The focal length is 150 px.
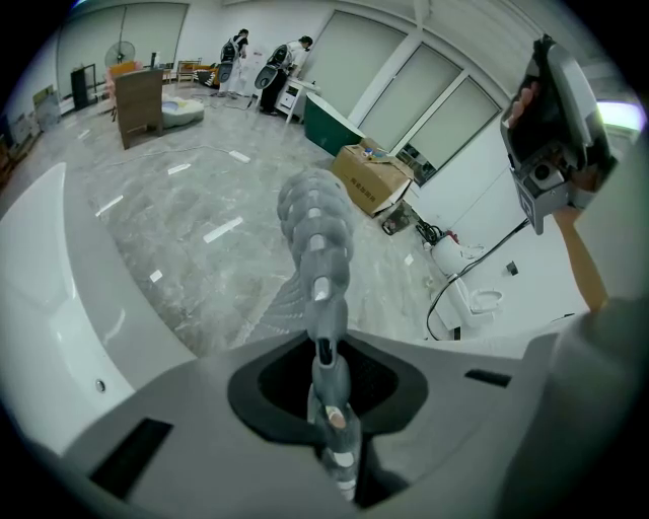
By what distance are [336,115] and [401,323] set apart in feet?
10.277

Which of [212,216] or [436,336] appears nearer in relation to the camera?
[212,216]

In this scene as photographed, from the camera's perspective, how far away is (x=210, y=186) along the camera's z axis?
3.266ft

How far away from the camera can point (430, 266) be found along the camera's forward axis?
6.742 ft

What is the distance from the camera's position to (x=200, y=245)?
78.0 centimetres

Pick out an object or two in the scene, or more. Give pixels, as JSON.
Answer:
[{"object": "grey studded bath mat", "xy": [316, 233]}]

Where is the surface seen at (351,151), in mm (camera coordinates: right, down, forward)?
(304, -1160, 1470)

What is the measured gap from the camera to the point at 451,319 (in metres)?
1.484

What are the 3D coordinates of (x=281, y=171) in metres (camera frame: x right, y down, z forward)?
(-0.447, -0.911, 1.477)

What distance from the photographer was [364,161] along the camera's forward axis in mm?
1480

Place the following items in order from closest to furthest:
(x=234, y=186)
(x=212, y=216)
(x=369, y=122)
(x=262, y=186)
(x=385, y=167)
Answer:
(x=212, y=216) < (x=234, y=186) < (x=262, y=186) < (x=385, y=167) < (x=369, y=122)

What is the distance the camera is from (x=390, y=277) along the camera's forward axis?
145.2 centimetres

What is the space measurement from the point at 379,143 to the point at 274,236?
2.755 m

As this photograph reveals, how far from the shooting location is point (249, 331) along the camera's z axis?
71.1 cm

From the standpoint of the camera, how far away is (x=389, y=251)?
1.666 meters

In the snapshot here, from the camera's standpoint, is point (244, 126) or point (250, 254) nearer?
point (250, 254)

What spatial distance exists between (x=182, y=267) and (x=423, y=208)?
135.63 inches

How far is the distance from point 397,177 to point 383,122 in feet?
6.038
